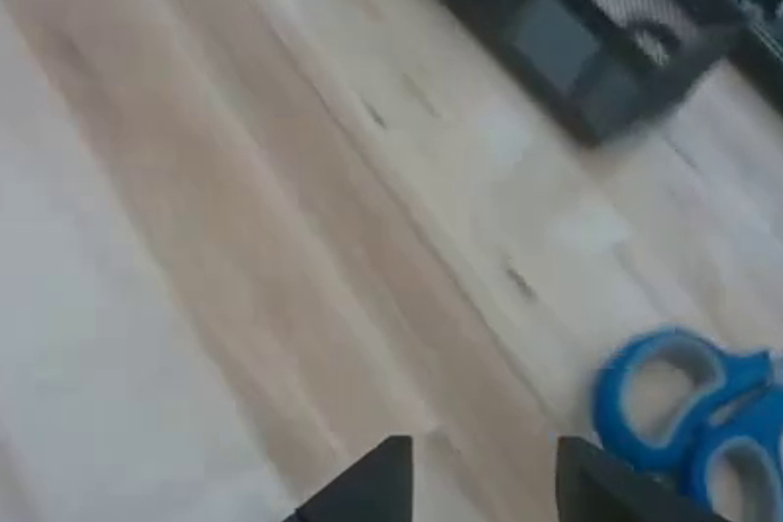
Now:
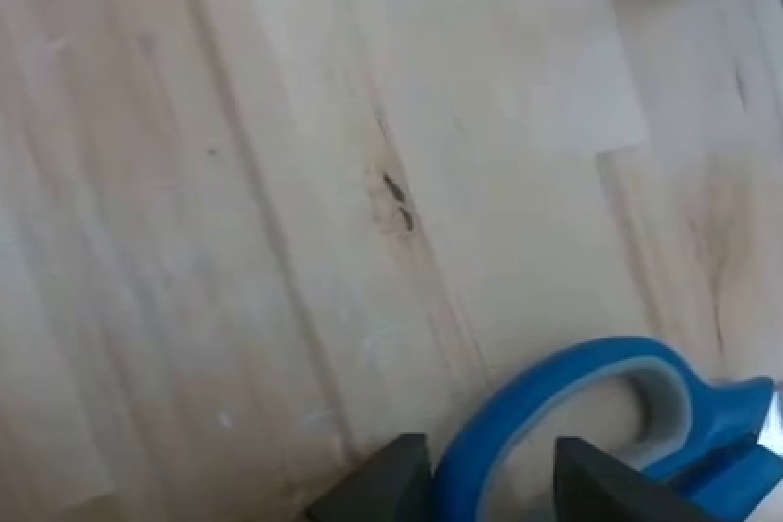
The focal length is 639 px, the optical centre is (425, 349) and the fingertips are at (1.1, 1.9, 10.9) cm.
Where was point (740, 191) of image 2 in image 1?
[702, 255]
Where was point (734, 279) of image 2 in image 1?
[719, 301]
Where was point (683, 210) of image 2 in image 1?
[671, 267]
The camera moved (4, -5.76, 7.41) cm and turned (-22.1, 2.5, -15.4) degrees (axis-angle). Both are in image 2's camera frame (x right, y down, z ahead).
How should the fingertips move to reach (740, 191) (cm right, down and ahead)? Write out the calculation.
In image 1: (702, 255)
Lens distortion: small
With the camera's turn undone = (702, 255) rotated by (22.1, -2.5, 15.4) degrees = (751, 69)
Shift in y = 69 − 191 = -122 px
Pixels from centre = 69 − 349 = -280 px
Depth = (focal length × move down − pixels from centre × move ahead) ÷ shift = (639 × (-5.76) − (-280) × 7.41) ÷ (-122) = (-3680.64 − (-2074.8)) ÷ (-122) = -1605.84 ÷ (-122) = 13.2 cm
Right of the camera = (x − centre x) × depth ÷ focal length = (740 − 425) × 13.2 ÷ 639 = 6.5 cm
Down from the camera = (y − centre y) × depth ÷ focal length = (191 − 349) × 13.2 ÷ 639 = -3.3 cm
From the fingertips = (right, down, depth) − fingertips = (6.5, -3.3, 13.2) − (1.1, 1.9, 10.9) = (5.4, -5.2, 2.3) cm
Between the fingers? no
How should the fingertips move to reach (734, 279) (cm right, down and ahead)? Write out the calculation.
In image 1: (719, 301)
Lens distortion: small
With the camera's turn undone = (719, 301) rotated by (22.1, -2.5, 15.4) degrees = (746, 126)
Shift in y = 126 − 279 = -153 px
Pixels from centre = 126 − 349 = -223 px
Depth = (focal length × move down − pixels from centre × move ahead) ÷ shift = (639 × (-5.76) − (-223) × 7.41) ÷ (-153) = (-3680.64 − (-1652.43)) ÷ (-153) = -2028.21 ÷ (-153) = 13.3 cm
Right of the camera = (x − centre x) × depth ÷ focal length = (734 − 425) × 13.3 ÷ 639 = 6.4 cm
Down from the camera = (y − centre y) × depth ÷ focal length = (279 − 349) × 13.3 ÷ 639 = -1.5 cm
From the fingertips = (right, down, depth) − fingertips = (6.4, -1.5, 13.3) − (1.1, 1.9, 10.9) = (5.3, -3.4, 2.4) cm
Between the fingers? no
